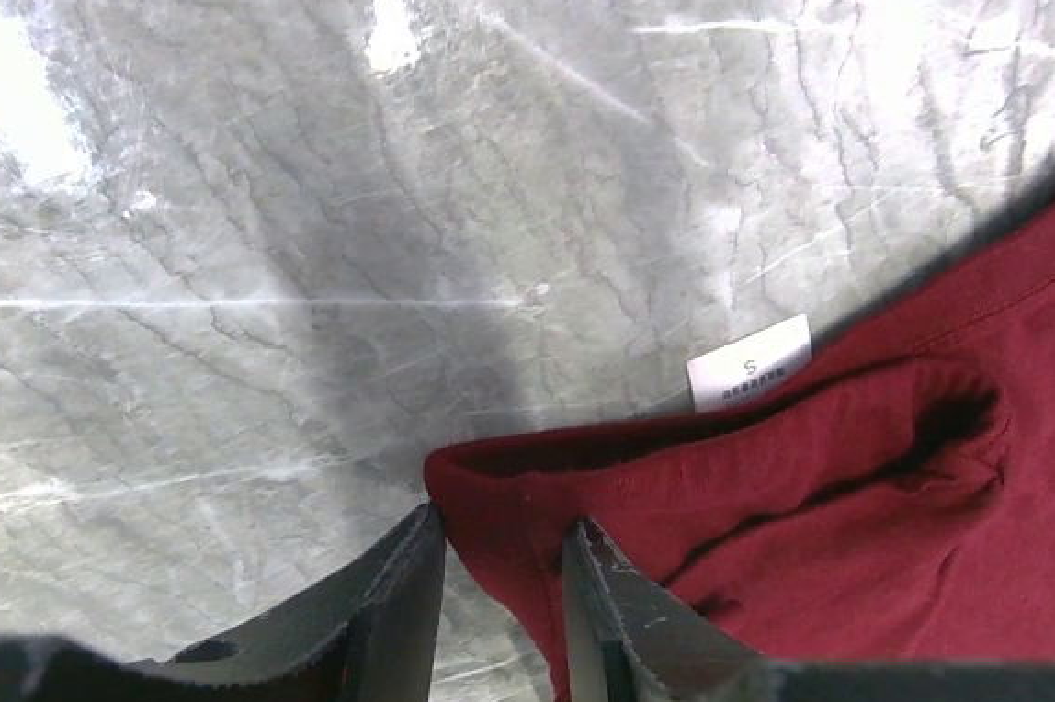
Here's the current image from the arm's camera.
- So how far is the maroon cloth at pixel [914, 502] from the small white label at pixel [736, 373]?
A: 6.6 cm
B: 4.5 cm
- A
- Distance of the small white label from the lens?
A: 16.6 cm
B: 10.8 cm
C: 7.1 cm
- A
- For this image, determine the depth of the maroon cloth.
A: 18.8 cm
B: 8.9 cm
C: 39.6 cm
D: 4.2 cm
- A
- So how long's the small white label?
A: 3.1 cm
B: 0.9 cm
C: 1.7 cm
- A
